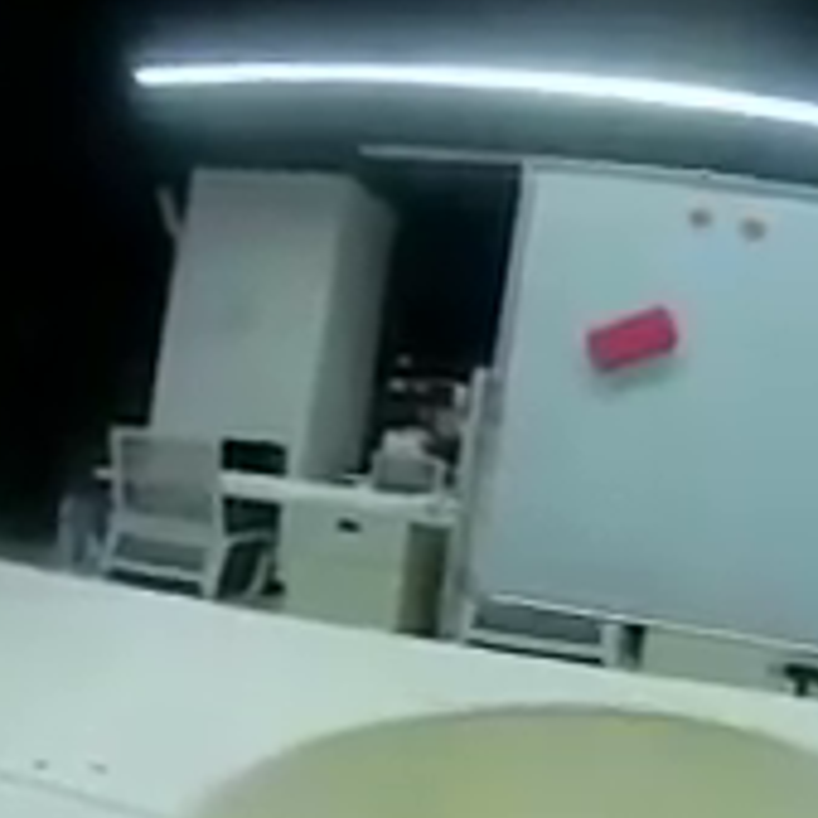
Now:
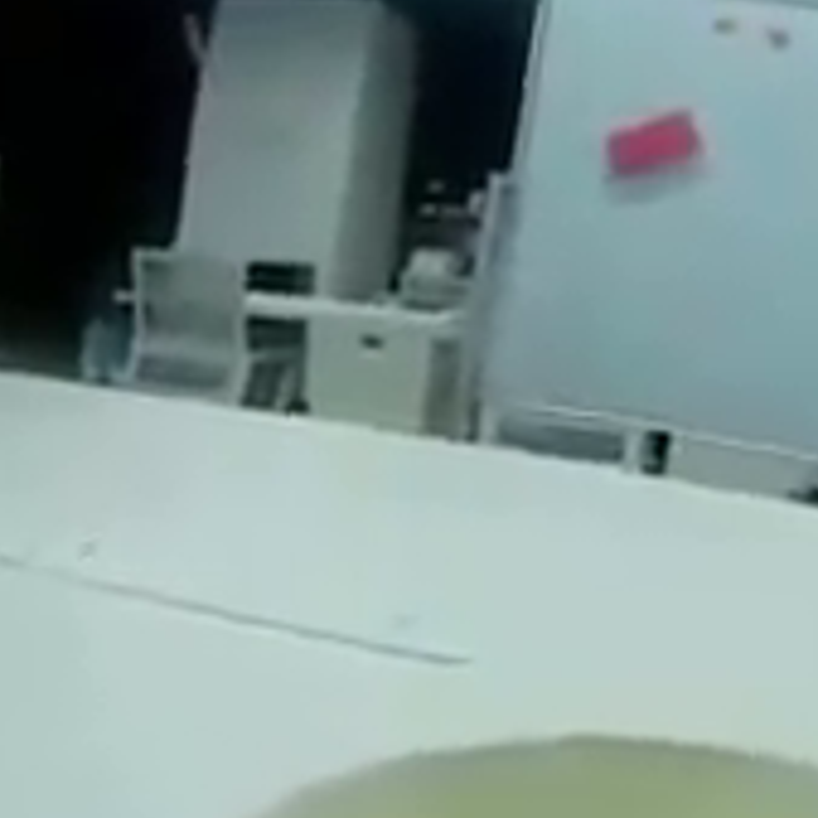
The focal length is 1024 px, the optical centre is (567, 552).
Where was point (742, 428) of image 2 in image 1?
[717, 616]
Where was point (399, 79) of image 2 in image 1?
[371, 258]
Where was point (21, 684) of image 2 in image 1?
out of view
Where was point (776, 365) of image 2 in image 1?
[757, 555]
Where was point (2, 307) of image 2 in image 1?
out of view
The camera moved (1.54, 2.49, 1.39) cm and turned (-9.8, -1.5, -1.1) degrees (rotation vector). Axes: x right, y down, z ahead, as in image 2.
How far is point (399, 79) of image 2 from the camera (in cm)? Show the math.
In image 1: (371, 258)
Lens distortion: too large to triangulate
Estimated depth ≈ 563.9 cm
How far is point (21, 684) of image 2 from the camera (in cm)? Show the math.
In image 1: out of view, so can't triangulate
Estimated depth ≈ 37.8 cm
